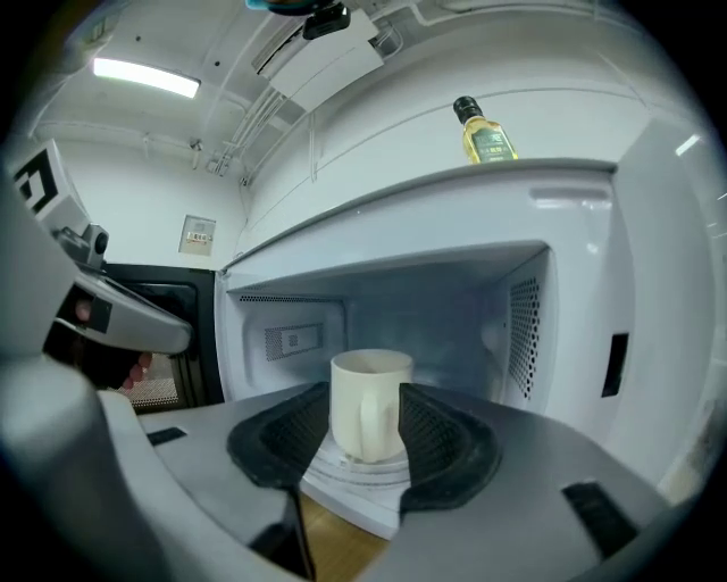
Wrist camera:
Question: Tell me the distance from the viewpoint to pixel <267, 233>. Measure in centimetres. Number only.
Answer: 169.4

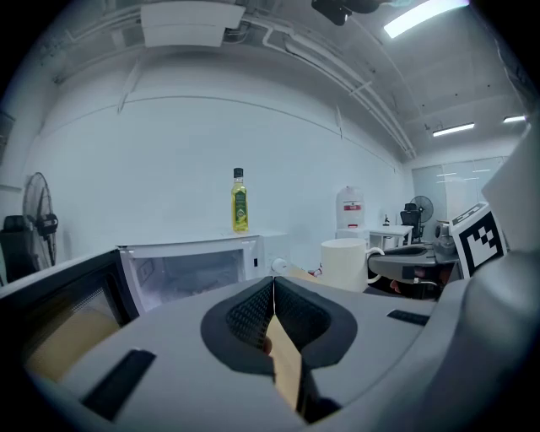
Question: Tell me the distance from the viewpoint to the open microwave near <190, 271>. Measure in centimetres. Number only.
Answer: 45.6

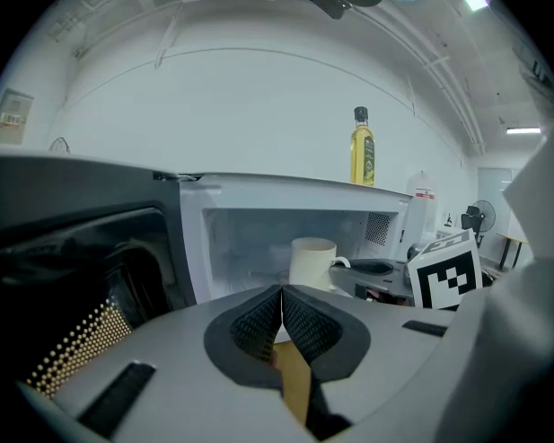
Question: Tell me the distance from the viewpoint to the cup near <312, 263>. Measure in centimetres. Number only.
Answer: 20.0

